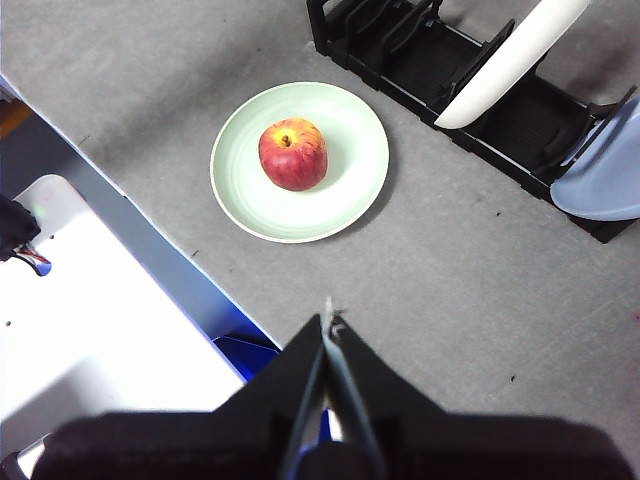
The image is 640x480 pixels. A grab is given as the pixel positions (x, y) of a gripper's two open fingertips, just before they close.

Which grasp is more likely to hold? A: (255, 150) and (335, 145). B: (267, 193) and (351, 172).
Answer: A

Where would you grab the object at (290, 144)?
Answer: [[254, 172], [334, 145]]

